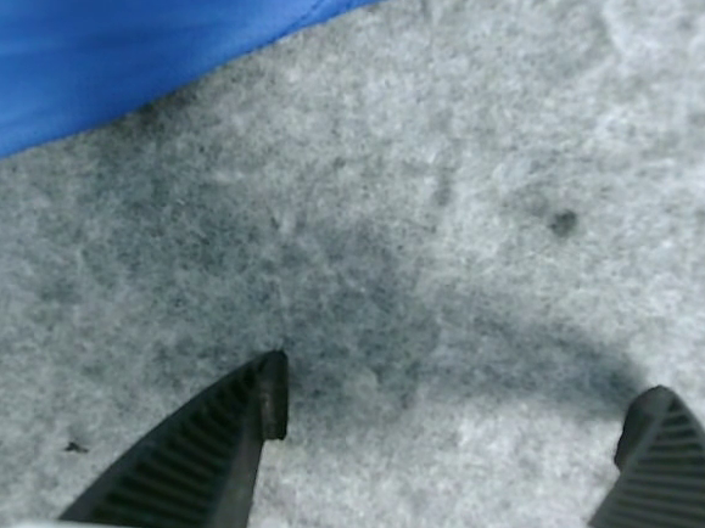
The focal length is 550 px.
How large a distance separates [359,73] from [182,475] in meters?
0.083

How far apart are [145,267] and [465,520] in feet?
0.292

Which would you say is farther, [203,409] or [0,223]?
[0,223]

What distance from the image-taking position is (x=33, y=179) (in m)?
0.122

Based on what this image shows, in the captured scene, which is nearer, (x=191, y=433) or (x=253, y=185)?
(x=191, y=433)

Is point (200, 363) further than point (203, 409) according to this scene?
Yes

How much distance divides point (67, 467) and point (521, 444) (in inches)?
4.00

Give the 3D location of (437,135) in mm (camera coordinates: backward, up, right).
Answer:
(-115, 27, 18)

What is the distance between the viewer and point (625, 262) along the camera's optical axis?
11.5cm

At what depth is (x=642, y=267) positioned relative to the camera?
0.115 meters

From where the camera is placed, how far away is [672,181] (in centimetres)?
11.3

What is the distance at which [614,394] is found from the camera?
0.385 ft

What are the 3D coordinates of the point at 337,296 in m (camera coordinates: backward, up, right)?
(-0.119, -0.007, -0.003)

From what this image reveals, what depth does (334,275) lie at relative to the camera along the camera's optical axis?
11.9 centimetres

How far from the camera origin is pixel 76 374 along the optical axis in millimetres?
124

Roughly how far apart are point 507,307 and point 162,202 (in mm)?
77

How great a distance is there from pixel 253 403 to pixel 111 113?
0.069m

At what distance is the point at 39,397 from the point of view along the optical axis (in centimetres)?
12.5

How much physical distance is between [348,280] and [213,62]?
0.054m

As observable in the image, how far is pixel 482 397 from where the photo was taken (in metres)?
0.119

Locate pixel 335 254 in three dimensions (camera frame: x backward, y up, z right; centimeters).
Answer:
(-11.8, 0.2, -0.4)
